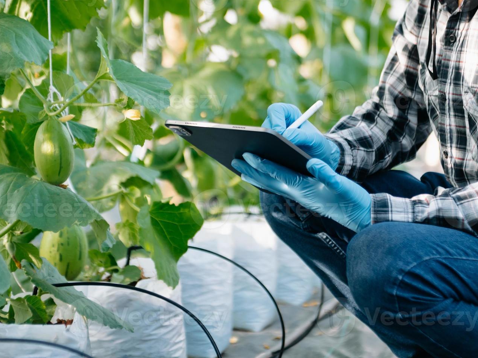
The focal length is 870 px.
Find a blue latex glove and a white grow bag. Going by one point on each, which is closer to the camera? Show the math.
Blue latex glove: at (311, 189), depth ≈ 133.3 cm
White grow bag: at (259, 265), depth ≈ 201.1 cm
Depths: 133.3 < 201.1
Closer: blue latex glove
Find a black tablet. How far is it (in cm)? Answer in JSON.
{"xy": [241, 143], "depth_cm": 130.2}
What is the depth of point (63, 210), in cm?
117.3
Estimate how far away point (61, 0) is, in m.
1.341
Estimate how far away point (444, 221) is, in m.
1.305
